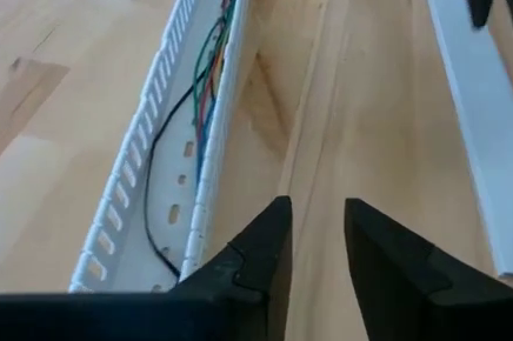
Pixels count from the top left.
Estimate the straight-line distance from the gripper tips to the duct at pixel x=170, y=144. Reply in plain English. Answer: That's about 7.3 inches.
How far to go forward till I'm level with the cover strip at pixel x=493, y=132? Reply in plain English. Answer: That'd be 7.5 inches.
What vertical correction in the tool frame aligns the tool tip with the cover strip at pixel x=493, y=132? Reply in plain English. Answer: You'd move 1.4 inches down.
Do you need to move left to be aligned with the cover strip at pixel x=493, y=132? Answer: No
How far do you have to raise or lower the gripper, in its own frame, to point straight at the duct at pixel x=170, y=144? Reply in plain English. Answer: You'd move 1.3 inches down.
